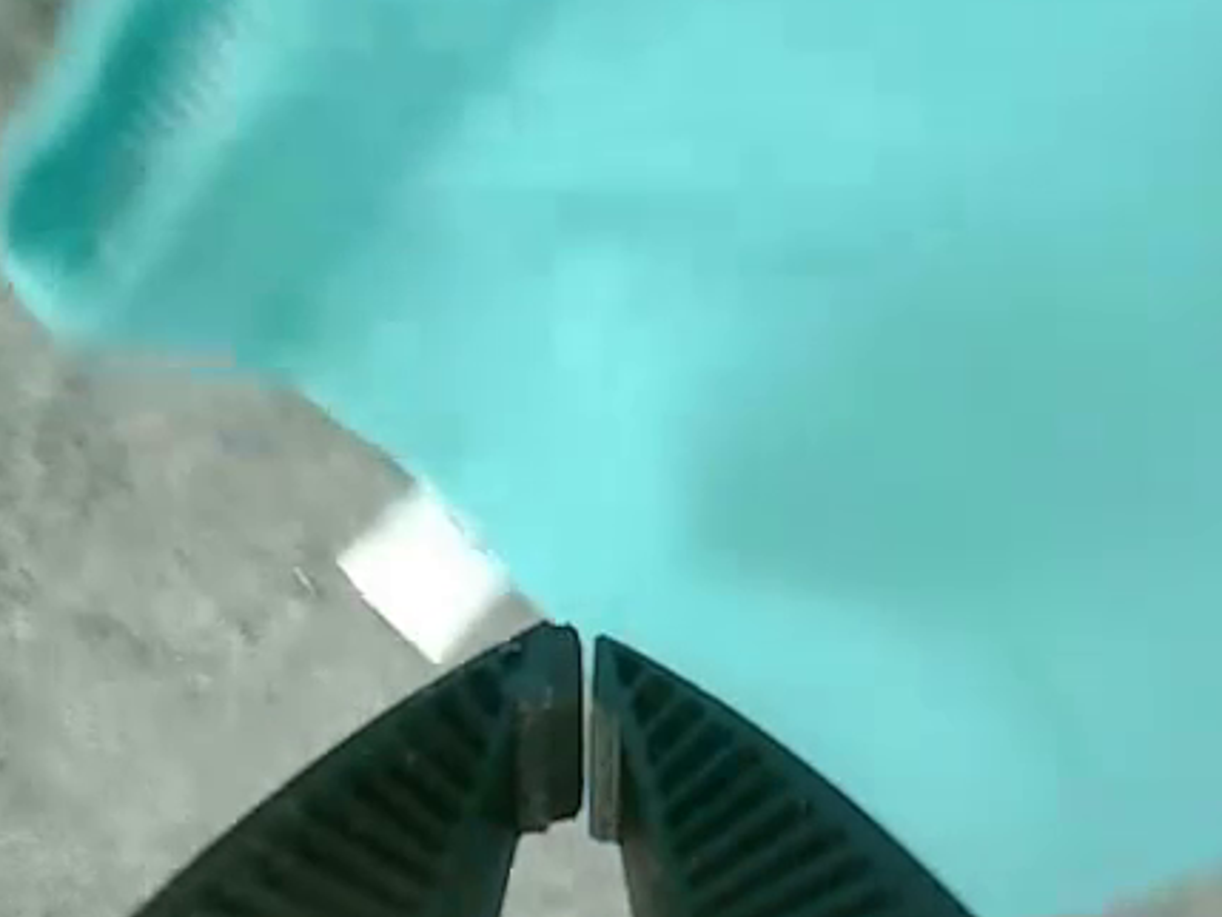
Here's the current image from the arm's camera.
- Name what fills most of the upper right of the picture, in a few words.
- Light teal fabric
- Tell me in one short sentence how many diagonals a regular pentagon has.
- A regular pentagon has five diagonals.
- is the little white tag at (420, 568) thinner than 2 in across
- Yes
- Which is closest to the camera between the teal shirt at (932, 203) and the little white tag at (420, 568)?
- The teal shirt
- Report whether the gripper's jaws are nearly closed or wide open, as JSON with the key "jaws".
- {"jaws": "nearly closed"}
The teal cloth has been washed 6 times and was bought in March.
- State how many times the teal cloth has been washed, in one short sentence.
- The teal cloth has been washed 6 times.
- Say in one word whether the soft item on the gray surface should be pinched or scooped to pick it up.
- Pinched
